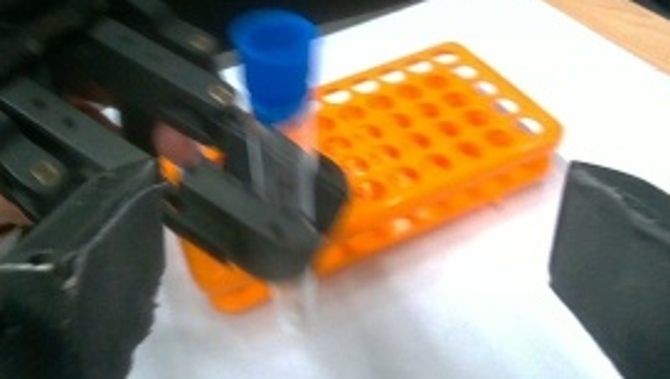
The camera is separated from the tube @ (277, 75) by 153 mm.
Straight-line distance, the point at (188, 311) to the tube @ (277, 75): 215 mm.
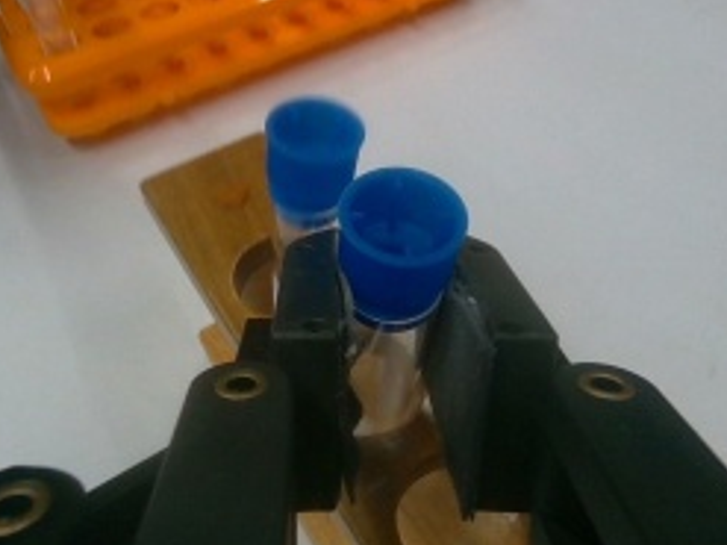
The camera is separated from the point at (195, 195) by 151 mm.
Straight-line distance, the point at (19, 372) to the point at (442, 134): 198 mm.
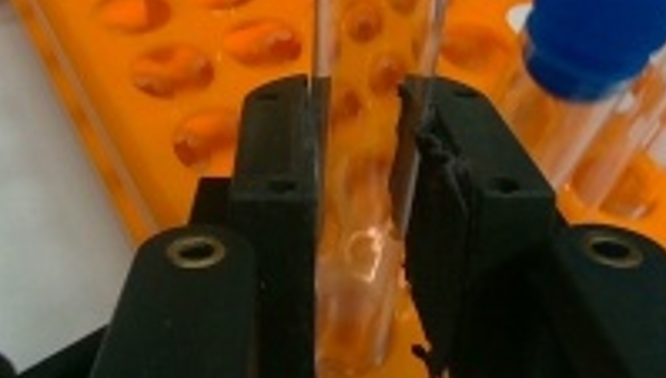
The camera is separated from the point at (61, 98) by 192 mm.
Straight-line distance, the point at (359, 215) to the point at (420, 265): 9 mm.
